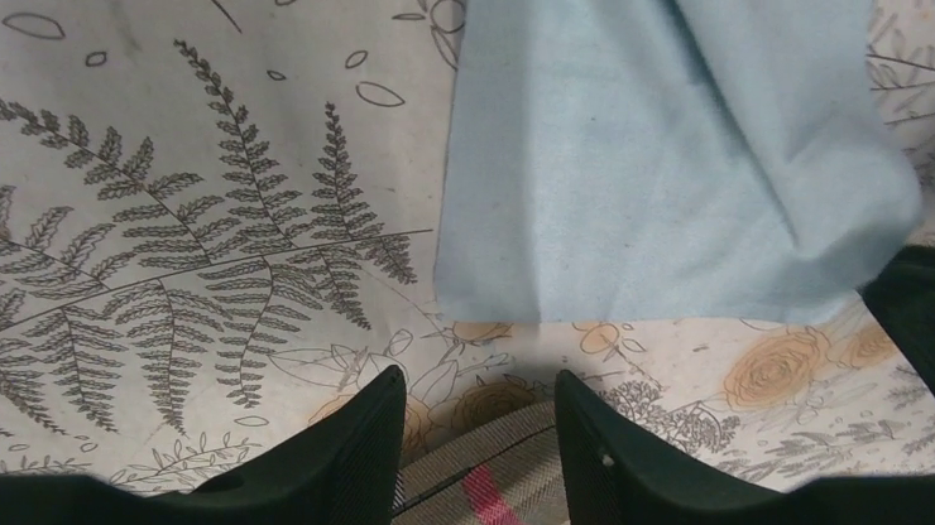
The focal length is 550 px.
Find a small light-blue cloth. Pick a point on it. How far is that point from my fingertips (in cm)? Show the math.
Where the fingertips would meet: at (481, 377), depth ≈ 14.9 cm
Small light-blue cloth: at (681, 183), depth ≈ 14.0 cm
Ahead = object depth − fingertip depth = 14.0 − 14.9 = -0.9 cm
Right of the fingertips ≈ 5.2 cm
Down from the fingertips ≈ -5.1 cm
Distance = √(ahead² + right² + down²) = √((-0.9)² + 5.2² + (-5.1)²) = 7.3 cm
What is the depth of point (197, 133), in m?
0.110
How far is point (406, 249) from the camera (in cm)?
13.7
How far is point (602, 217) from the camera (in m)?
0.142
